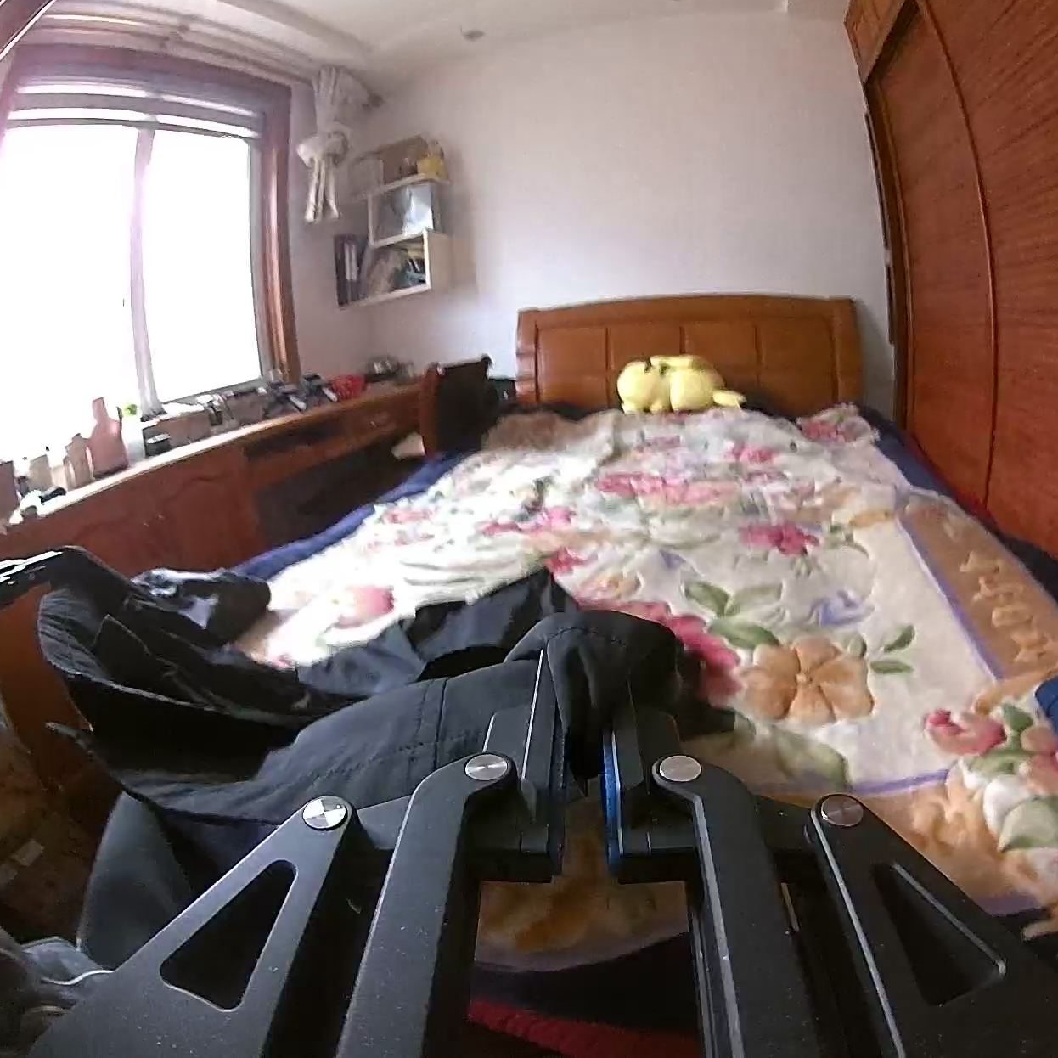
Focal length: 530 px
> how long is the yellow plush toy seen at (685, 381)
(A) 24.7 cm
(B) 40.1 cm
B
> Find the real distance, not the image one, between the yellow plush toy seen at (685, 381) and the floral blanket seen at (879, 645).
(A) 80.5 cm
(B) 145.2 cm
B
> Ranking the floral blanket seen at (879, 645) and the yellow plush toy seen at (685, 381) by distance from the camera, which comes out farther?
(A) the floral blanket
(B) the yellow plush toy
B
